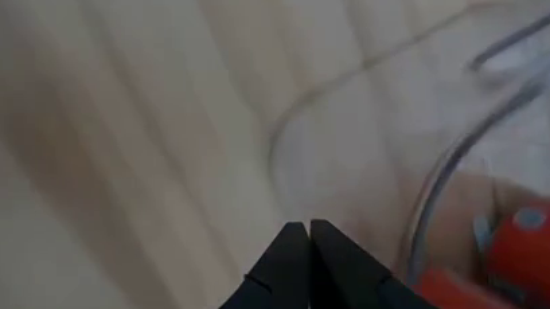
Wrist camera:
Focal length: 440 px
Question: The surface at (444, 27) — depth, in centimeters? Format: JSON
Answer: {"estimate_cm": 20.2}

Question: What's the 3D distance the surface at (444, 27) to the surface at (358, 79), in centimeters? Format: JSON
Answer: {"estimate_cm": 4.9}

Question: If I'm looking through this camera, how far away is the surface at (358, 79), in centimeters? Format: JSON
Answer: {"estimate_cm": 19.1}

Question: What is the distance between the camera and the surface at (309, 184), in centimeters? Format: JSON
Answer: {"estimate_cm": 19.2}

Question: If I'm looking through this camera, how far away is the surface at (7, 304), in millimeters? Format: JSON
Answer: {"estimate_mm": 156}

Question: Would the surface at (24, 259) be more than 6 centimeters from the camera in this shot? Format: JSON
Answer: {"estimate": true}

